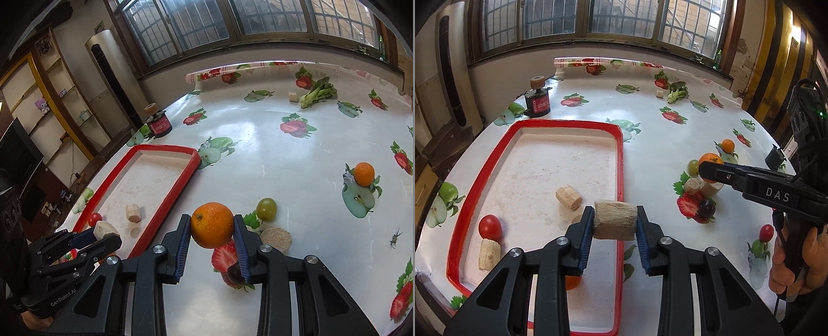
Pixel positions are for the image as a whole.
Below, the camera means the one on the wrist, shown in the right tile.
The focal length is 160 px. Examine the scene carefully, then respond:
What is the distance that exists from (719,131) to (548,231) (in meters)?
0.486

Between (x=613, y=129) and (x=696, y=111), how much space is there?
335 mm

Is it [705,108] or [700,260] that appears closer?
[700,260]

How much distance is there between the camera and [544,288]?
0.149 ft

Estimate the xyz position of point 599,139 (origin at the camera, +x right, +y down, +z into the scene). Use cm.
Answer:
(-2.6, -5.5, 28.6)

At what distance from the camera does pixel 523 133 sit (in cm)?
28.1

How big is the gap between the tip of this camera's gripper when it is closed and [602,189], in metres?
0.089

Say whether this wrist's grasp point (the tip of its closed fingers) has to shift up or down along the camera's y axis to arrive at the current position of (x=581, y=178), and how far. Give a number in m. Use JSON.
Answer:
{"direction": "up", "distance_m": 0.022}

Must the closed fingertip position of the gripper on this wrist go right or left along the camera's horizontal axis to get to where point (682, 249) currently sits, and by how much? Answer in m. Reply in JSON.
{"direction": "right", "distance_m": 0.036}

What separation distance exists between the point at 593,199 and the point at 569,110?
9.92 inches

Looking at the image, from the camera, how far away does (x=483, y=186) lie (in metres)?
0.178

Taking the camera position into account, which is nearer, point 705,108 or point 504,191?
point 504,191

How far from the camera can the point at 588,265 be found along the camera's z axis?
0.489 feet

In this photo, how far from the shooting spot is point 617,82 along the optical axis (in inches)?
20.61

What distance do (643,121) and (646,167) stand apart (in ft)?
0.465

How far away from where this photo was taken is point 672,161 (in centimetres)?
27.1

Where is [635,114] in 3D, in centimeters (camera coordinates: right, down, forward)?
(5.4, -13.5, 36.9)

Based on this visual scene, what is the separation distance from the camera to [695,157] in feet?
0.944

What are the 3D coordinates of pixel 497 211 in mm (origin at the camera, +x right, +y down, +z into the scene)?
(-159, 57, 171)

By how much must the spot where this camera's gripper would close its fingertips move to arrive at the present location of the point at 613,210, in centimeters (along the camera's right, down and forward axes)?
(0.0, -0.7, -2.4)

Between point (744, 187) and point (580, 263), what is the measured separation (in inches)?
4.99

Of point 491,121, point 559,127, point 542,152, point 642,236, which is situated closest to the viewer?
point 642,236

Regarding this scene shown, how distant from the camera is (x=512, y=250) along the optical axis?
0.214 feet

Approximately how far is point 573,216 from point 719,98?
0.774m

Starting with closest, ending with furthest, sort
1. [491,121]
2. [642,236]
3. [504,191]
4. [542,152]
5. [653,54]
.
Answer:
[642,236] < [504,191] < [542,152] < [653,54] < [491,121]

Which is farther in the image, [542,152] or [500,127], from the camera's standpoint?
[500,127]

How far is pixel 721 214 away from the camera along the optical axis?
20.6cm
